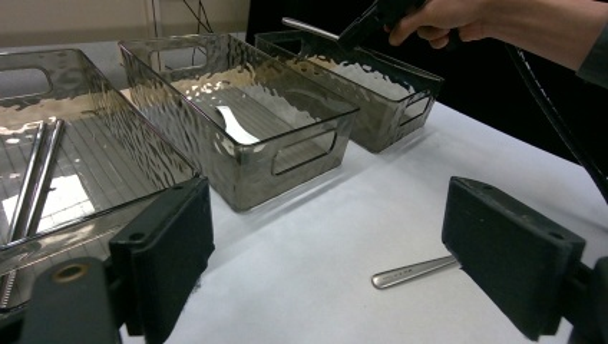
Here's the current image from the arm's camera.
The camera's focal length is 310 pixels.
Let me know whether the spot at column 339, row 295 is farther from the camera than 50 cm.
No.
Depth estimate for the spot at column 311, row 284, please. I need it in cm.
24.4 cm.
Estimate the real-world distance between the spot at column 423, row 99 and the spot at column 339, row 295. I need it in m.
0.306 m.
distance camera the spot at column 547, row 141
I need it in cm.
74.2 cm.
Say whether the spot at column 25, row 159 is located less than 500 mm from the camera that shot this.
Yes.
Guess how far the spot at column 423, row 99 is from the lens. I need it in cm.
43.0 cm.
